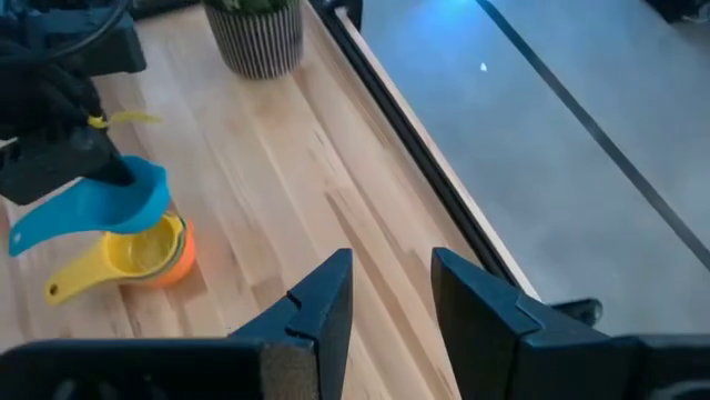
Picture a shutter sliding up over the image from the bottom. Which gets covered first: the potted green plant or the light blue handle?
the light blue handle
Suppose you list the objects from nearest to farthest relative to the camera. Is the potted green plant listed earlier than the light blue handle?
no
Sweeping the potted green plant closer to the light blue handle: fingers go on which side of the potted green plant, left or right, in the camera view?
right
Dragging both straight at the camera, does the light blue handle reach it after the potted green plant?
no
Suppose the image is mirrored so that its left and right trade places. Is the light blue handle then on the right or left side?
right
